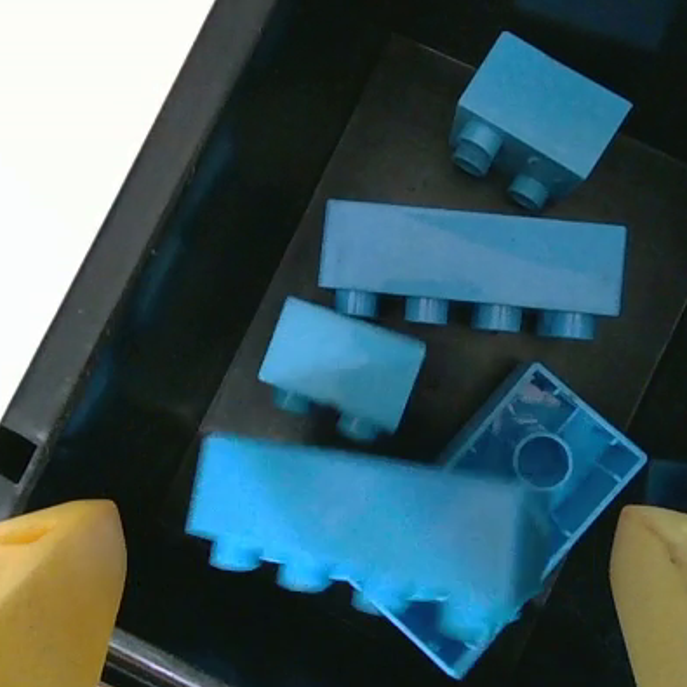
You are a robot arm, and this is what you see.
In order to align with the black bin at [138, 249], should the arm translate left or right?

Left, judging by the image.

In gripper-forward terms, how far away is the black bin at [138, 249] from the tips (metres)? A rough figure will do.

Still 0.03 metres.

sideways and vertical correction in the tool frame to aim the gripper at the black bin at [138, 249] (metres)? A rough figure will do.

It's 0.04 metres left and 0.03 metres up in the gripper's frame.

